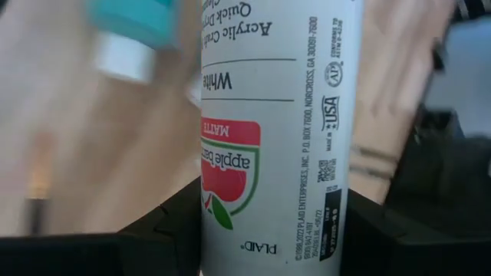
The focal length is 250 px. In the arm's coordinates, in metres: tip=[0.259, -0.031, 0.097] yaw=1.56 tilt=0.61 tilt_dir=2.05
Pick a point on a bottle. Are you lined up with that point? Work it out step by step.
Bottle: pixel (280, 45)
Spot straight below the gripper: (189, 155)
Error right in the picture ≈ -0.026 m, ignoring height (the point only appears right of the landing spot because of the viewpoint)
Error up in the picture ≈ 0.045 m
Picture right, in the arm's axes = (cos(yaw), sin(yaw)) = (cos(1.56), sin(1.56)) = (0.011, 1.000)
Picture up, in the arm's axes = (-sin(yaw), cos(yaw)) = (-1.000, 0.011)
Move = error right × picture right + error up × picture up = -0.026 × (0.011, 1.000) + 0.045 × (-1.000, 0.011) = (-0.045, -0.026) m
Target = tip + move = (0.259, -0.031) + (-0.045, -0.026) = (0.214, -0.057) m
Length of the move = √((-0.045)² + (-0.026)²) = 0.052 m
Lined up (within 0.02 m)? 0.052 ≥ 0.02, so no
